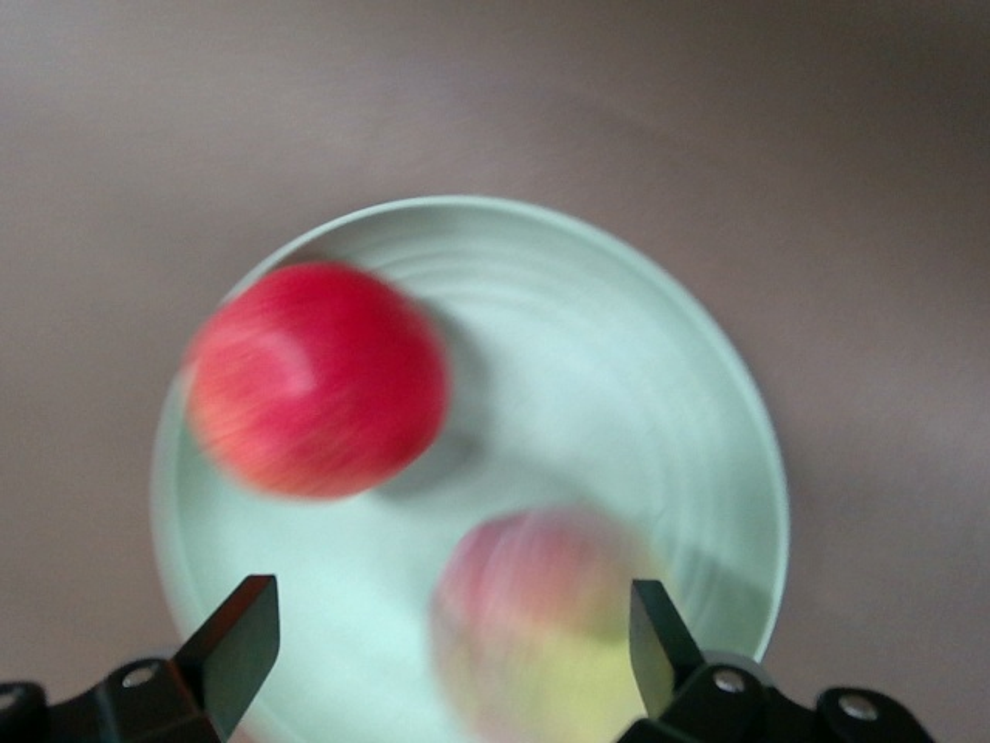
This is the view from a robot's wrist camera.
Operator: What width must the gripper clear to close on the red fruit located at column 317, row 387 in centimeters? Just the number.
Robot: 8
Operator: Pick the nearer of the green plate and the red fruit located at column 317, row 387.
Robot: red fruit
